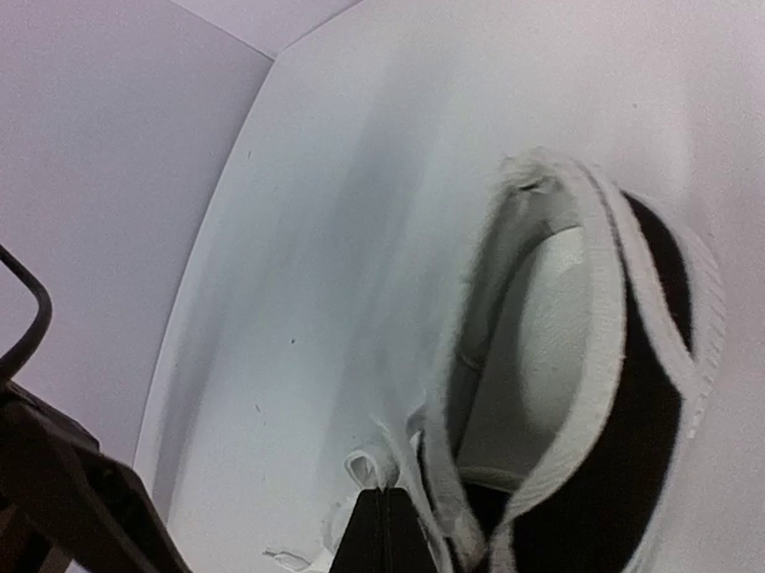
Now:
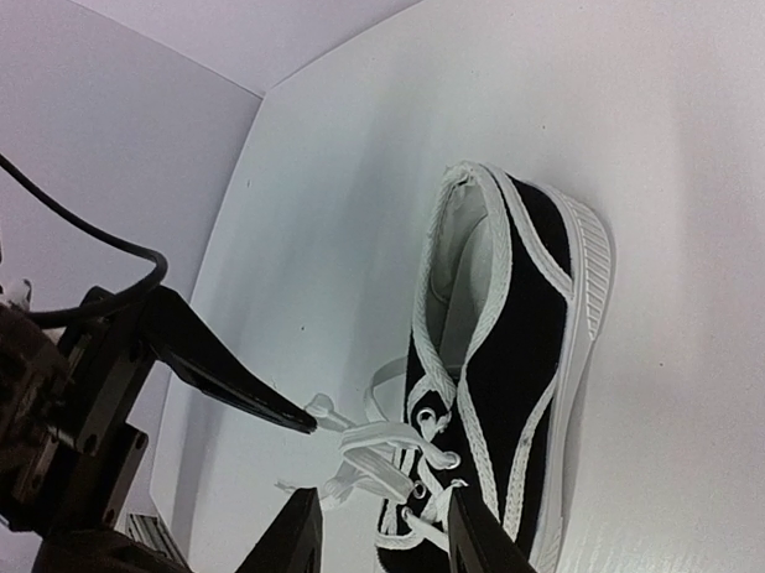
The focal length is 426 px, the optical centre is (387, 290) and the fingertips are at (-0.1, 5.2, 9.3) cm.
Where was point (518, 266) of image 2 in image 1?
[628, 358]
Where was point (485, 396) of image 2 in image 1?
out of view
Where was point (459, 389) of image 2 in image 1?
[496, 541]
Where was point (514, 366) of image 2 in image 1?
[595, 528]
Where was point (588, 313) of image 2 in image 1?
[697, 406]
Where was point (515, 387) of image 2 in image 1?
[590, 560]
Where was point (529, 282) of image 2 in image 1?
[639, 380]
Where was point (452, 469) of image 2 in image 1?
out of view
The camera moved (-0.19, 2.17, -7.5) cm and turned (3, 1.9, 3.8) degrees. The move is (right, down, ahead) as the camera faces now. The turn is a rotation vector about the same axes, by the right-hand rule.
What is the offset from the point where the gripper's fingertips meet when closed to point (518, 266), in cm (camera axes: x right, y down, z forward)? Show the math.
Same point in image 1: (628, 358)
Lens distortion: too large to triangulate
Depth ≈ 14.8 cm
Right of the camera ≈ 4.7 cm
Down from the camera ≈ -0.9 cm
Offset = (right, down, depth) - fingertips = (4.7, -0.9, 14.8) - (-0.1, 5.2, 9.3) = (4.8, -6.1, 5.5) cm
Between the fingers? no
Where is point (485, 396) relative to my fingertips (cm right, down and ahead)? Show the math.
Same point in image 1: out of view, so can't triangulate
Depth ≈ 14.5 cm
Right of the camera ≈ 3.5 cm
Down from the camera ≈ 3.8 cm
Offset = (right, down, depth) - fingertips = (3.5, 3.8, 14.5) - (-0.1, 5.2, 9.3) = (3.6, -1.4, 5.2) cm
Between the fingers? no
